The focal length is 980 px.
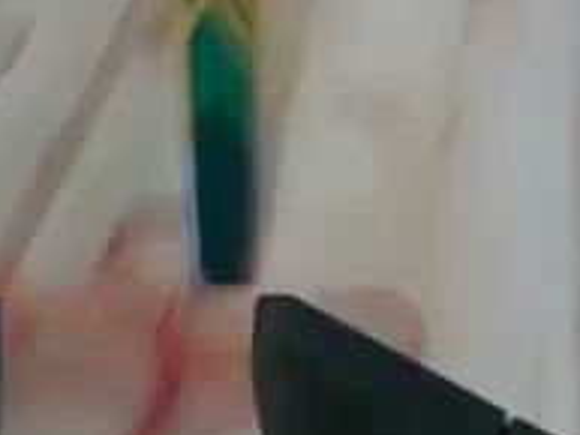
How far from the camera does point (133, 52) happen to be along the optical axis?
0.413 meters

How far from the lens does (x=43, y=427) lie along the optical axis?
0.281 m

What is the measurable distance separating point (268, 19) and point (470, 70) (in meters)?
0.088

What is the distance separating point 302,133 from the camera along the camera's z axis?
1.298 ft

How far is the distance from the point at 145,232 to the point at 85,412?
77 millimetres

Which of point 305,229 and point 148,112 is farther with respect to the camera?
point 148,112

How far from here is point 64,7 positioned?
0.428m

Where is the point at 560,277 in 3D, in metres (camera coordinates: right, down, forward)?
(0.088, 0.020, 0.366)

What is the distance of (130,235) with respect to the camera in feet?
1.117

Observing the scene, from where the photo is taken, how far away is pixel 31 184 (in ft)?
1.138

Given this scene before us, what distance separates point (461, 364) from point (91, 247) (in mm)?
124

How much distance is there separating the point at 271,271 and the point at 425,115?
11.3 cm

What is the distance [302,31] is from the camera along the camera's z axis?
0.444 metres

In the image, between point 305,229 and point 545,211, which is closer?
point 305,229

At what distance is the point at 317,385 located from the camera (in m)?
0.091

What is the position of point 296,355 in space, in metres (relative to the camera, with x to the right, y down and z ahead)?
(0.000, 0.013, 0.095)

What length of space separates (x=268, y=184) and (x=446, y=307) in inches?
2.98

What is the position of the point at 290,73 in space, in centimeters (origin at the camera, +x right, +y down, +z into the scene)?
(-0.1, -6.1, 42.1)

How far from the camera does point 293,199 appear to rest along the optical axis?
1.209 feet

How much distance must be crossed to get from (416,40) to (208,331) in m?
0.196
